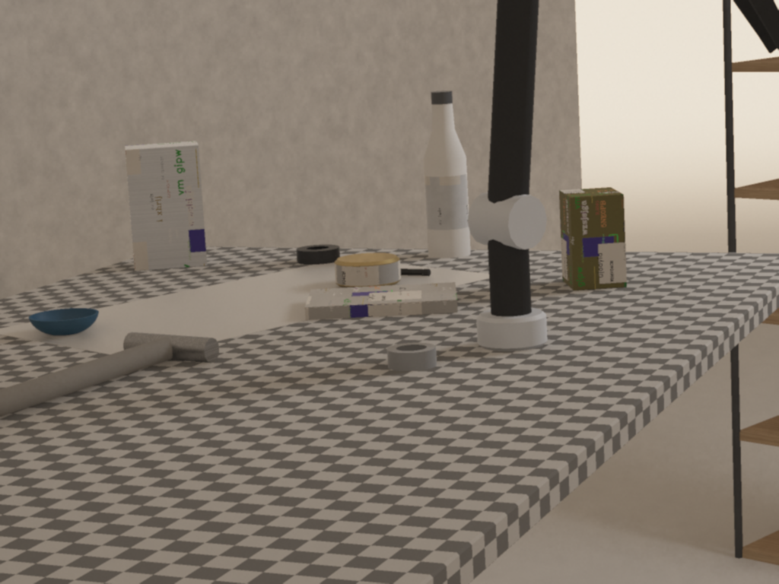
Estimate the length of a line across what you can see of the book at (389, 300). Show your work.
Physical size ~ 17.9 cm
Edge pixels: (306, 304), (456, 297)
Apparent size = sqrt((456 - 306)**2 + (304 - 297)**2) = 150 px
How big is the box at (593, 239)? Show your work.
Physical size ~ 12.4 cm
Edge pixels: (591, 188), (595, 289)
Apparent size = sqrt((595 - 591)**2 + (289 - 188)**2) = 101 px
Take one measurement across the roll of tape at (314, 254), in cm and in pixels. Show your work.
Physical size ~ 6.0 cm
Edge pixels: (297, 254), (339, 254)
Apparent size = 339 - 297 = 42 px
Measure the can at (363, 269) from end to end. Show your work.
Physical size ~ 8.3 cm
Edge pixels: (335, 271), (399, 268)
Apparent size = sqrt((399 - 335)**2 + (271 - 268)**2) = 64 px
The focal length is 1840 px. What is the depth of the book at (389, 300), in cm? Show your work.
Distance = focal length * physical size / apparent size = 1840 * 17.9 / 150 = 219.6 cm
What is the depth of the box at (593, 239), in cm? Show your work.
Distance = focal length * physical size / apparent size = 1840 * 12.4 / 101 = 225.9 cm
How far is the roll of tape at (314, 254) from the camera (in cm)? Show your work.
Distance = focal length * physical size / apparent size = 1840 * 6.0 / 42 = 262.9 cm
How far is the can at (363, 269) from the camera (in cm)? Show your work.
Distance = focal length * physical size / apparent size = 1840 * 8.3 / 64 = 238.6 cm
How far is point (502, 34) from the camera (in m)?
1.920
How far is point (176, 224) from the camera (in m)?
2.616
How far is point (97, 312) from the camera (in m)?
2.182
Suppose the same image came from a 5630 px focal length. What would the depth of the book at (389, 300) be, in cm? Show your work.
Distance = focal length * physical size / apparent size = 5630 * 17.9 / 150 = 671.8 cm
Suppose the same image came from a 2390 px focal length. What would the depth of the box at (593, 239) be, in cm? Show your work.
Distance = focal length * physical size / apparent size = 2390 * 12.4 / 101 = 293.4 cm
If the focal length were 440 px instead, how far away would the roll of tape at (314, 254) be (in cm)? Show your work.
Distance = focal length * physical size / apparent size = 440 * 6.0 / 42 = 62.9 cm
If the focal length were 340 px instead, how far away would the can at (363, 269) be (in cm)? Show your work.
Distance = focal length * physical size / apparent size = 340 * 8.3 / 64 = 44.1 cm
